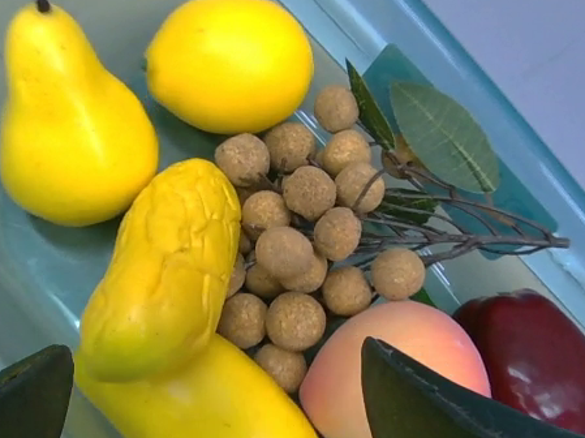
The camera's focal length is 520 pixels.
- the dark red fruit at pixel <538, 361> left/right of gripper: right
